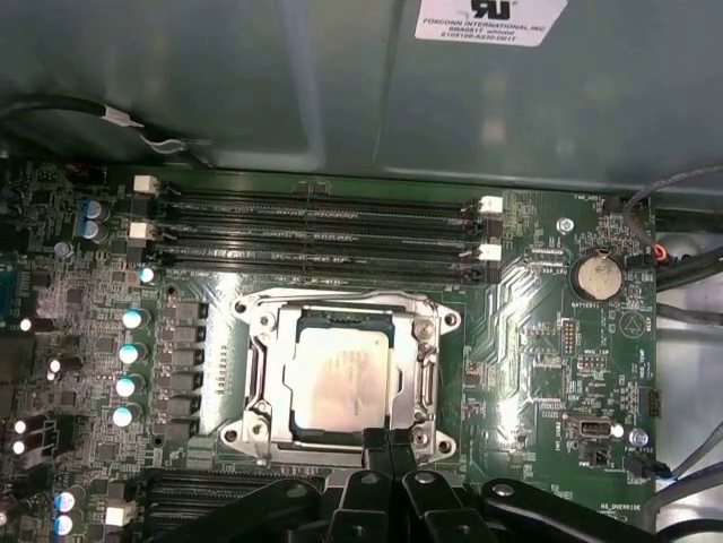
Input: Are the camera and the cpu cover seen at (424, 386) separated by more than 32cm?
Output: No.
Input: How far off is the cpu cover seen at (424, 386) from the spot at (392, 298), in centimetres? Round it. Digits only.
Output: 4
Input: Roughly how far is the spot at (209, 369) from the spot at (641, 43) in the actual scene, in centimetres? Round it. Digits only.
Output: 19
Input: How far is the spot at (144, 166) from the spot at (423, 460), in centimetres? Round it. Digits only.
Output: 18
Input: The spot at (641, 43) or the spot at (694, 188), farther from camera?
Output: spot at (694, 188)
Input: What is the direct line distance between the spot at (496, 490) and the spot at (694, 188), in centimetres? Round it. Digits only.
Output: 17
